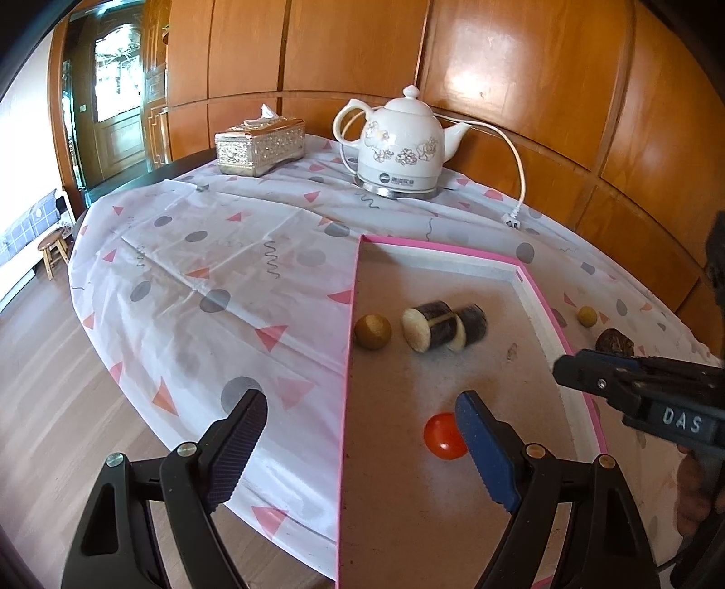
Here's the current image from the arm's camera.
Q1. Applying a synthetic depth-of-field filter focused right near the lens, which would lose more detail, the white electric kettle or the red tomato @ 442,436?
(A) the red tomato
(B) the white electric kettle
A1. (B)

Q2. Which would need a bigger patch of clear table to be put down, the tan ball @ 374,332 or the gold tissue box @ 250,148?
(A) the gold tissue box
(B) the tan ball
A2. (A)

